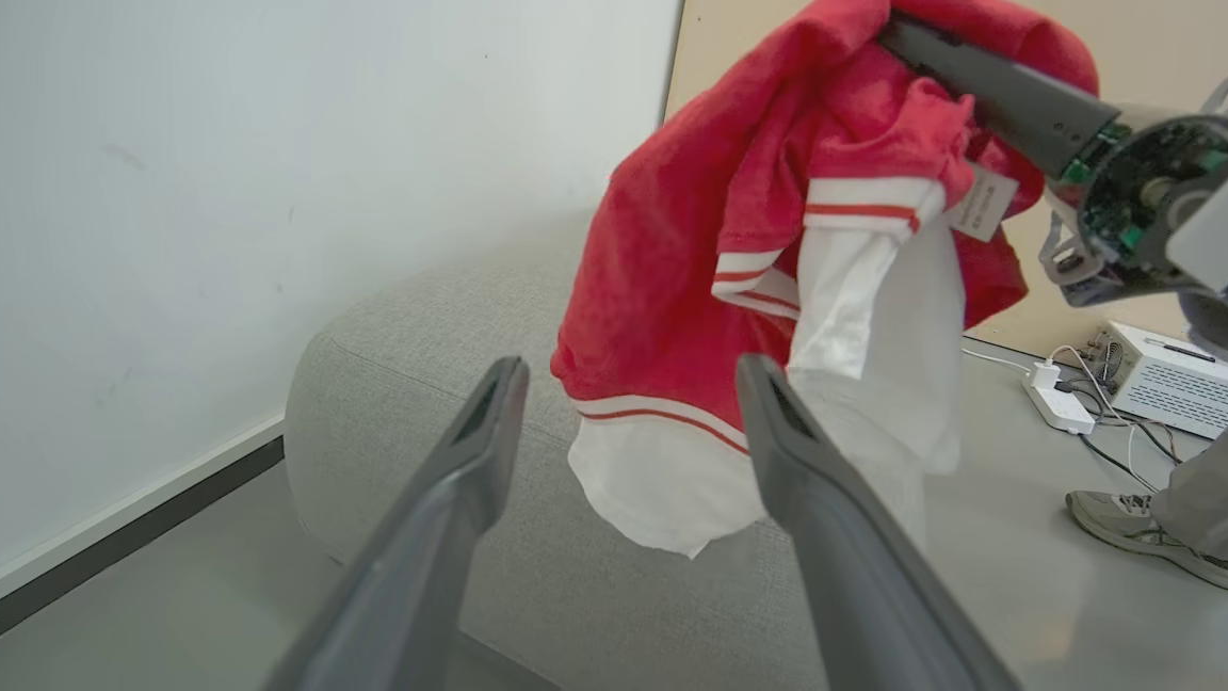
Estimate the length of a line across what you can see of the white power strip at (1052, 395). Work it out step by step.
True size ≈ 17.5 cm
Opposite edges: (1033, 366), (1078, 433)
Size in the image = √((1078 - 1033)² + (433 - 366)²) = 81 px
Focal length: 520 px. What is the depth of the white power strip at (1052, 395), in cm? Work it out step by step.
Depth = focal length × true size / size in the image = 520 × 17.5 / 81 = 112.3 cm
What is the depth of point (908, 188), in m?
0.152
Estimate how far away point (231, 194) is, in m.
0.553
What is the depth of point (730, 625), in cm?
33.5
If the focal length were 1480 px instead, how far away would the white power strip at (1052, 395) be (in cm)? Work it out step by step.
Depth = focal length × true size / size in the image = 1480 × 17.5 / 81 = 319.8 cm
